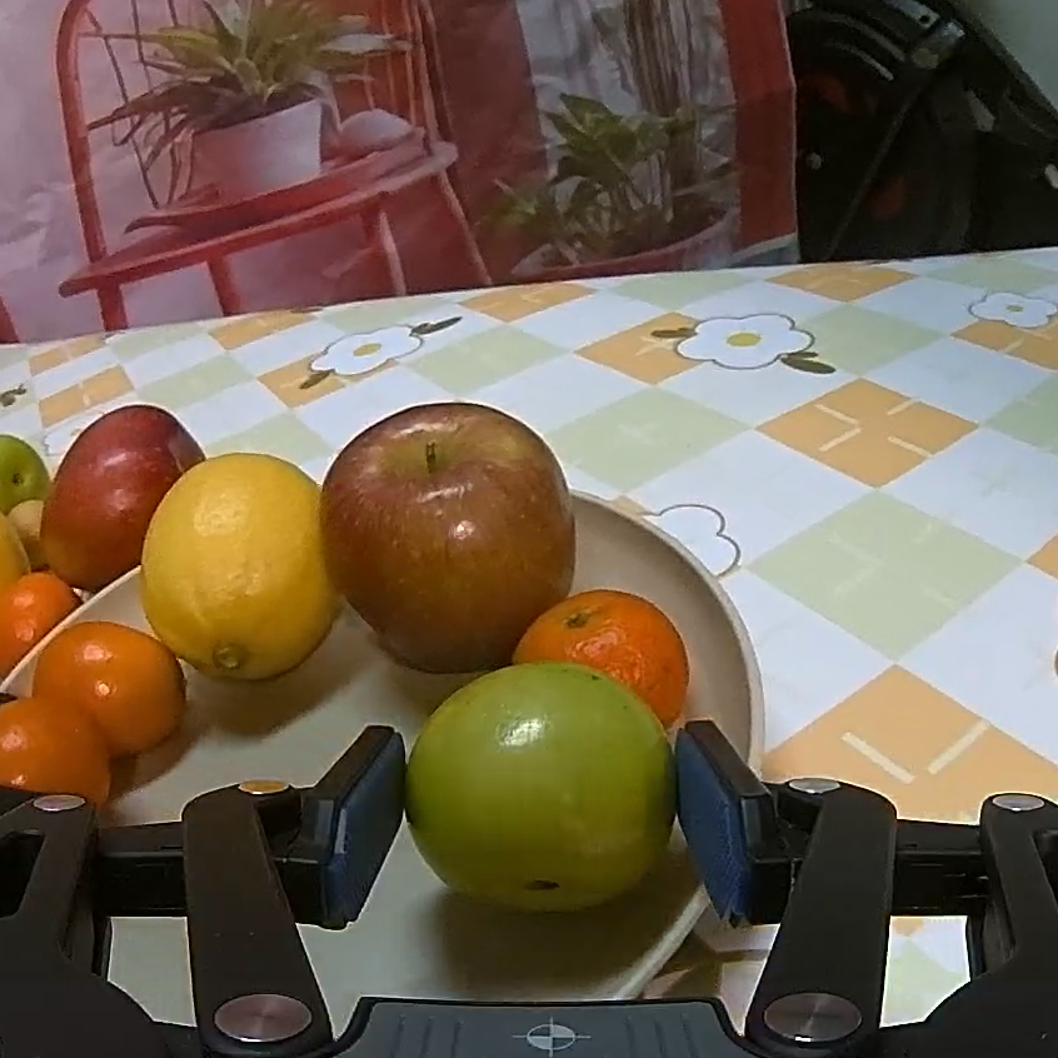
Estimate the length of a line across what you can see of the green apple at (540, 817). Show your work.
Real span ~ 3.7 cm
Endpoints: (540, 663), (540, 912)
Apparent span = 912 - 663 = 249 px
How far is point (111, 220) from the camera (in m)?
0.847
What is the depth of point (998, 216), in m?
1.087
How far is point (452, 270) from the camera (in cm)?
105.9
